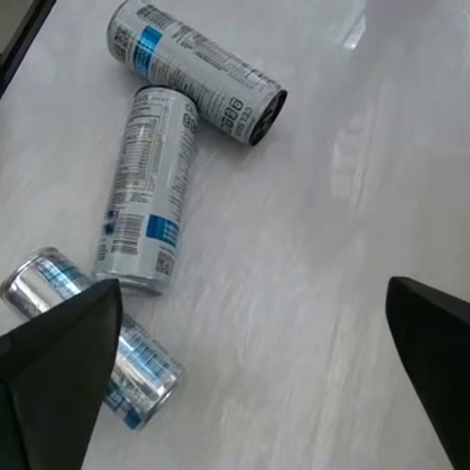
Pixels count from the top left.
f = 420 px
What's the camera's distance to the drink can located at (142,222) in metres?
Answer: Roughly 0.299 m.
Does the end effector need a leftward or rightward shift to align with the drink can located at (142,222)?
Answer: Left.
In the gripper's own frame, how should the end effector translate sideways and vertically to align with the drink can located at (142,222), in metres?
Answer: Left: 0.059 m / down: 0.041 m.
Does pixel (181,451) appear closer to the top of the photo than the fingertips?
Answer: No.
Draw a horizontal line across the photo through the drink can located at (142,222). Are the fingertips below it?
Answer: Yes.
